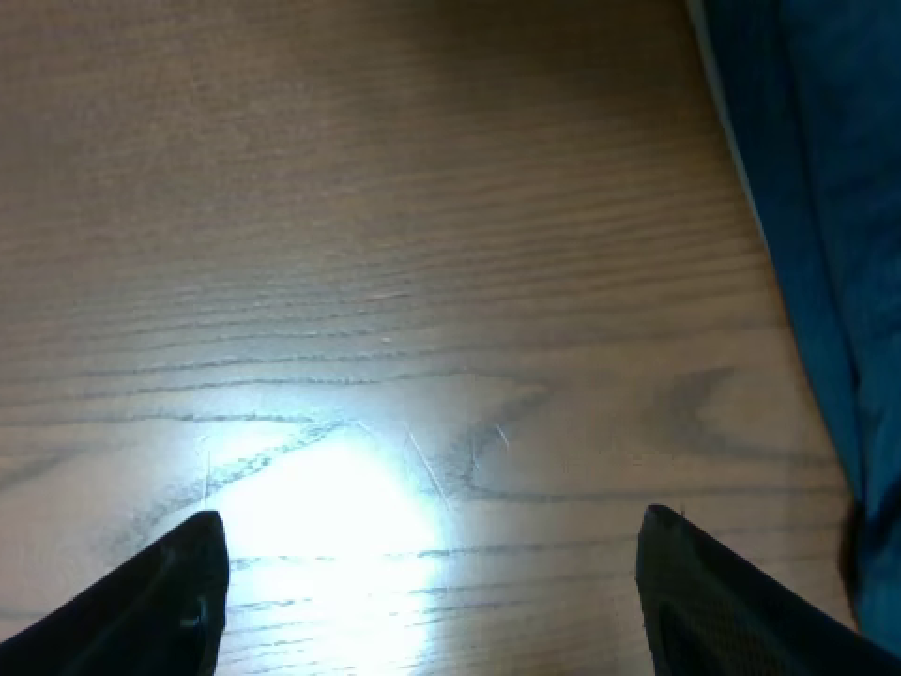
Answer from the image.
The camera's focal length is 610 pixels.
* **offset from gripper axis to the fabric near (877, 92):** right by 0.16 m / up by 0.06 m
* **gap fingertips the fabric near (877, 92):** 0.24 m
